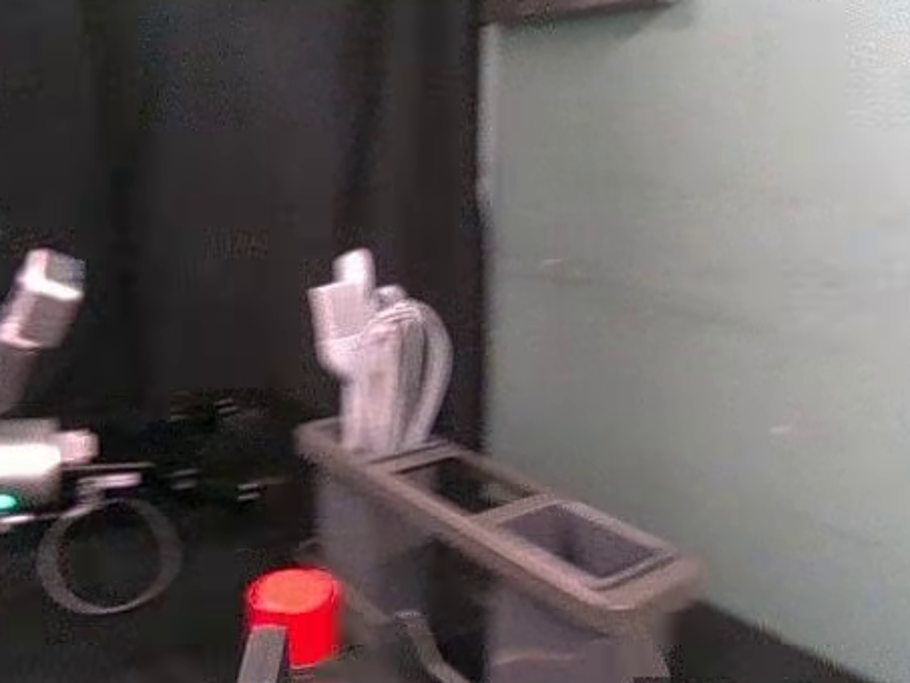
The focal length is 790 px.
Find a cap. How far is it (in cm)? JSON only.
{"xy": [300, 601], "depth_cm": 27.4}
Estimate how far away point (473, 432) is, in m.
1.185
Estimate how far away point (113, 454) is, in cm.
53.5
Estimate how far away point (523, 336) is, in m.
1.108
